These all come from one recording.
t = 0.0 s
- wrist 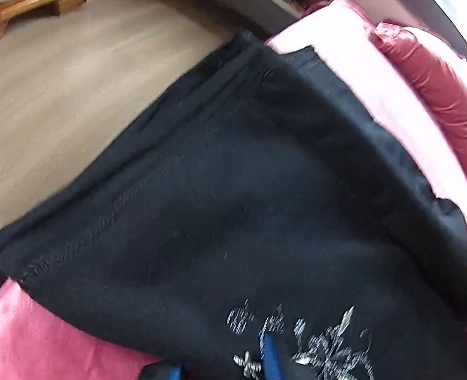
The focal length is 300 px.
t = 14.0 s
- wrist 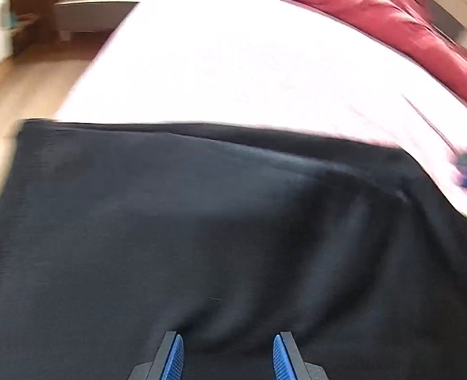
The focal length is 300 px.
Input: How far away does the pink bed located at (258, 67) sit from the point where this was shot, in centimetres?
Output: About 35.8 centimetres from the camera.
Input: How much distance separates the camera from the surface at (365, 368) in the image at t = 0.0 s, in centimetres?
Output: The surface at (365, 368) in the image at t = 0.0 s sits about 14.2 centimetres away.
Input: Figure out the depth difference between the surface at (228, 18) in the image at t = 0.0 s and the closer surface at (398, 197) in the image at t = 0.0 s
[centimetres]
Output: Roughly 112.6 centimetres farther from the camera.
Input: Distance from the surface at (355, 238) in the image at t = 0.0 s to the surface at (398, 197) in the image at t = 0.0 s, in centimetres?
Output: It's about 6.4 centimetres.
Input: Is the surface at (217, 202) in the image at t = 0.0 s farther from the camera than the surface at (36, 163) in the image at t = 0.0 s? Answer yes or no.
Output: no
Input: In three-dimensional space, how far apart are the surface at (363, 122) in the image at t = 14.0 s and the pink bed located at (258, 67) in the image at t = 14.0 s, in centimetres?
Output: I get 14.6 centimetres.
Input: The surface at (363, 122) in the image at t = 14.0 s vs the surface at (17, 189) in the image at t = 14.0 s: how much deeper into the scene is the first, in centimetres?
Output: 18.7 centimetres.
